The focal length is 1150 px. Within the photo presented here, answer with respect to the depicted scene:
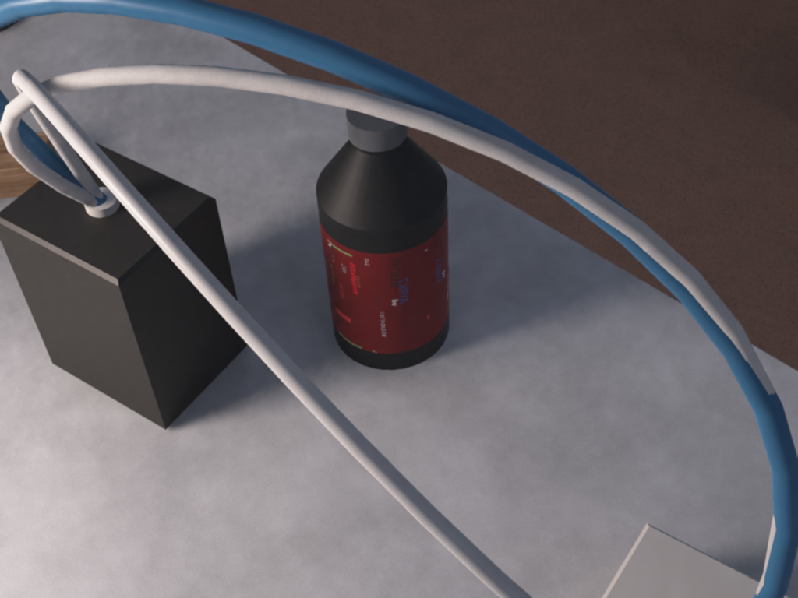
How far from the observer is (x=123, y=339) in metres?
0.591

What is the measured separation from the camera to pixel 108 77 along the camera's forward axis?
42.1 cm

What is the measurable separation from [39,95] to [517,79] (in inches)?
57.98

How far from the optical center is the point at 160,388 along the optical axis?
619 mm

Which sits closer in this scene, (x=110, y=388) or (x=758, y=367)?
(x=758, y=367)

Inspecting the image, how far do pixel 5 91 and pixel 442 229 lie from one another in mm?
418

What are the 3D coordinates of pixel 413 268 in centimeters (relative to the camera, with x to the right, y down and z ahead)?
(0.8, -1.6, 60.6)

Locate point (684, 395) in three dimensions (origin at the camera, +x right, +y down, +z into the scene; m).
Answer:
(0.159, 0.054, 0.643)

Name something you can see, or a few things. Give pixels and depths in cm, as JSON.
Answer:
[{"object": "bottle", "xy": [385, 245], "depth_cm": 58.8}]

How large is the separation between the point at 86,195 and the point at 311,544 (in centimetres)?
20.9

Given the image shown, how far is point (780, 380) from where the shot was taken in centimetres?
64.7

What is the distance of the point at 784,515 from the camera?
0.454 meters

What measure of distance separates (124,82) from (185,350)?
23.2cm

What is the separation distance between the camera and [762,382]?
0.423m

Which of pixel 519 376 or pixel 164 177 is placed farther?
pixel 519 376

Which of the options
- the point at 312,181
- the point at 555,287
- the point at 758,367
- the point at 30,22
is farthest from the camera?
the point at 30,22

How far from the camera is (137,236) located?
0.572 m

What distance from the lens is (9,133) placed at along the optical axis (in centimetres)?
48.8
